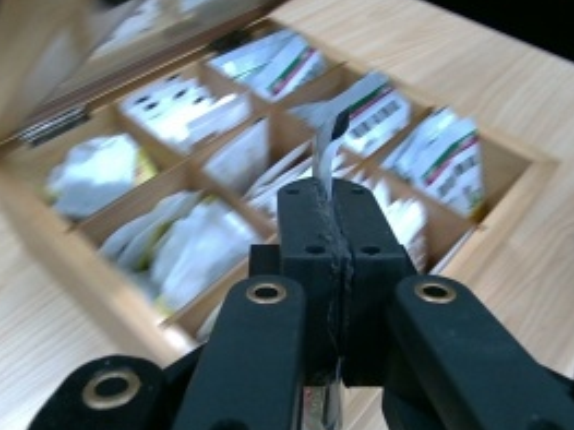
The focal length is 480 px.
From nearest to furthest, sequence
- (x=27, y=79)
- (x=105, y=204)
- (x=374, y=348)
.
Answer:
(x=374, y=348), (x=27, y=79), (x=105, y=204)

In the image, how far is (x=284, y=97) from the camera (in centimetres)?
30.1

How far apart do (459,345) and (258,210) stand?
177 mm

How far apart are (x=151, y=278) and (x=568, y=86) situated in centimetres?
43.6

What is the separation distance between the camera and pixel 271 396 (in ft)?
0.176

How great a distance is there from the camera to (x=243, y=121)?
0.983 ft

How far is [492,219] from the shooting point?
0.235m

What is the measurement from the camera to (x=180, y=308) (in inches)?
7.89

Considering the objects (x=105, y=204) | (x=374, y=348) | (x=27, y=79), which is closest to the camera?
(x=374, y=348)

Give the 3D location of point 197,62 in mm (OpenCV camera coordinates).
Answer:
(-60, -102, 319)

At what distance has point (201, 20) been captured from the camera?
313mm

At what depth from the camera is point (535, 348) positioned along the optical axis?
10.69 inches

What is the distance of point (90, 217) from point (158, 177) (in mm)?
40

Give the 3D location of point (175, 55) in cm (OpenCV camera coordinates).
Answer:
(-7.3, -10.5, 31.6)

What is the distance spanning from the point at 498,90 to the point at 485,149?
0.650 feet

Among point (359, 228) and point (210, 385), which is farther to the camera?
point (359, 228)

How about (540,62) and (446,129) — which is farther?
(540,62)

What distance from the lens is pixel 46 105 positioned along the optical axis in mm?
262

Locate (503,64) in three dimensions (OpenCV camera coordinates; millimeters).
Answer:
(217, -151, 478)

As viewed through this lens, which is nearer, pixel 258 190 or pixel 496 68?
pixel 258 190

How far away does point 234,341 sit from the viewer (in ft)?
0.208

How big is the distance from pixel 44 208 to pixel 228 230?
0.290 feet

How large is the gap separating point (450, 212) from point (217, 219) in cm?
11.8
